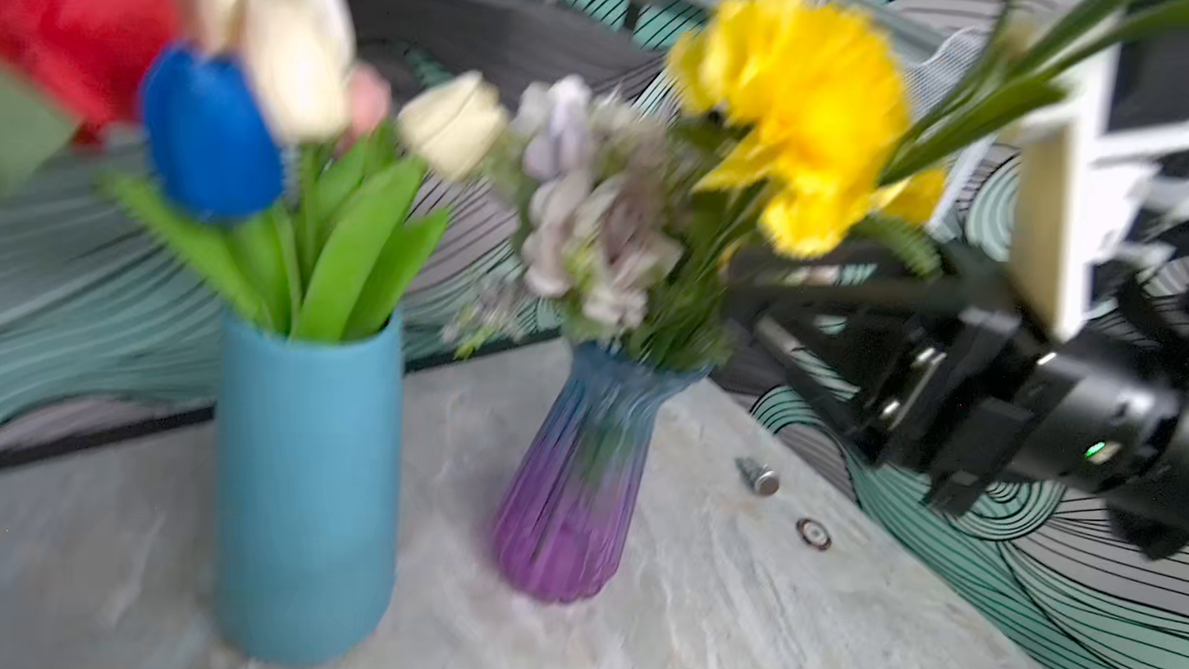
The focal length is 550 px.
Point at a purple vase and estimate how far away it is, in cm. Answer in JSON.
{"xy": [566, 510], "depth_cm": 38.4}
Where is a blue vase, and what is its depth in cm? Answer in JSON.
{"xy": [308, 400], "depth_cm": 23.8}
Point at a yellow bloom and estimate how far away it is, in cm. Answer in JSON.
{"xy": [790, 65], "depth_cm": 14.8}
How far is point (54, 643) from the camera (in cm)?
31.0
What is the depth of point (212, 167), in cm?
15.1
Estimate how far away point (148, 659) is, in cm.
32.0
